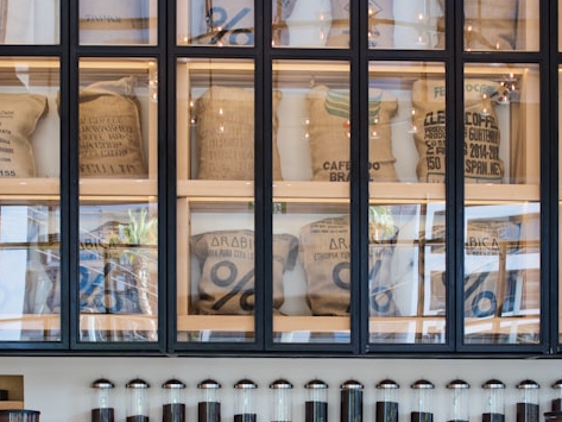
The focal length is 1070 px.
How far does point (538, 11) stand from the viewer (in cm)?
440

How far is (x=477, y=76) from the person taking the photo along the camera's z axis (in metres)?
4.38

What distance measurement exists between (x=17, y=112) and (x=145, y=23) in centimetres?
63

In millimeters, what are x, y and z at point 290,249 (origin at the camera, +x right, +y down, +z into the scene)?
(38, 153, 4280)

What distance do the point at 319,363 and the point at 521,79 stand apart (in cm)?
147

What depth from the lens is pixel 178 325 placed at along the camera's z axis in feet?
13.9

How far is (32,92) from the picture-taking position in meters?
4.34

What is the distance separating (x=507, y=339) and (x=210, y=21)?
1749 millimetres

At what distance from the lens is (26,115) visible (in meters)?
4.32

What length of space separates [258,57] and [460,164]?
92cm

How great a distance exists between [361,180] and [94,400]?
1.51 m

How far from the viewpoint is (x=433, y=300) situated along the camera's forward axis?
4275 millimetres

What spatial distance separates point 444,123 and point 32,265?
1746 millimetres

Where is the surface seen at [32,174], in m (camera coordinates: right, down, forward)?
(-0.99, -0.15, 4.31)

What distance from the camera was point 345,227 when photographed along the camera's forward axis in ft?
14.1

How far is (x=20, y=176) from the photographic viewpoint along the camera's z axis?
169 inches

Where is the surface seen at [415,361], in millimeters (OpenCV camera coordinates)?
(588, 661, 4647)

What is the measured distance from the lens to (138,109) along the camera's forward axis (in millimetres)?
4347
